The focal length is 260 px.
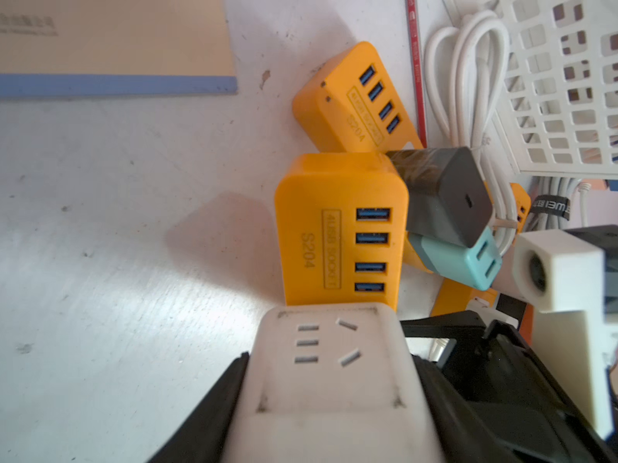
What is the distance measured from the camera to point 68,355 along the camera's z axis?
0.135 metres

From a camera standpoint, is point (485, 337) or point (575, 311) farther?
point (485, 337)

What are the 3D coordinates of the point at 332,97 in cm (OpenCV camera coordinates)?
(1.3, -6.6, 13.4)

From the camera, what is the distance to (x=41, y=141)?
0.378 ft

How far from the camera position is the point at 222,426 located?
6.9cm

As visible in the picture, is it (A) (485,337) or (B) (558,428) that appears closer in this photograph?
(B) (558,428)

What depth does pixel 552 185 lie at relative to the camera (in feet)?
0.932

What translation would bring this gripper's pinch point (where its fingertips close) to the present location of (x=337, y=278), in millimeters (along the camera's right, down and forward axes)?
(4, -31, 9)

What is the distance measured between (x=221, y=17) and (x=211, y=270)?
12.3 cm

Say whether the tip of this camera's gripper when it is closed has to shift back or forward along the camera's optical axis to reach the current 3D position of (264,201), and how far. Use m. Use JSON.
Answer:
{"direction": "forward", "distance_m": 0.065}

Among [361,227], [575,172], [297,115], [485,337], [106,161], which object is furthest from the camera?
[575,172]

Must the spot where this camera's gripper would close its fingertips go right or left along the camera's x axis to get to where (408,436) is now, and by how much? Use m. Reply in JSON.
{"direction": "right", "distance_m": 0.017}

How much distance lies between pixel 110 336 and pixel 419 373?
0.149 m

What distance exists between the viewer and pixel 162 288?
0.146 meters

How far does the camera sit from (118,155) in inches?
4.98

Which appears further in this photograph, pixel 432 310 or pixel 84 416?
pixel 432 310

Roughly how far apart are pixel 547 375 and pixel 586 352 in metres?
0.033

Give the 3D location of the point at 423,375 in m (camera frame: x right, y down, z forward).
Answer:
(0.036, 0.043, 0.079)

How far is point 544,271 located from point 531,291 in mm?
15

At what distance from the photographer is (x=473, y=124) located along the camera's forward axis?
199 mm

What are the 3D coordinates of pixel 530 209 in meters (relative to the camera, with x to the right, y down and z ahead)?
(0.280, -0.026, 0.302)

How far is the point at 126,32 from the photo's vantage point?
0.117 m

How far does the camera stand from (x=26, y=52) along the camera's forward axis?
0.352 feet

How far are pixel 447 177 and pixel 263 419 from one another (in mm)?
114

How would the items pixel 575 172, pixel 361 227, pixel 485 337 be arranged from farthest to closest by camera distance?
pixel 575 172 > pixel 485 337 > pixel 361 227

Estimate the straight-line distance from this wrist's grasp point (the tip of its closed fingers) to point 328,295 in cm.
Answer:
2.7

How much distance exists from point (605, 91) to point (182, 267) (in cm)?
30.8
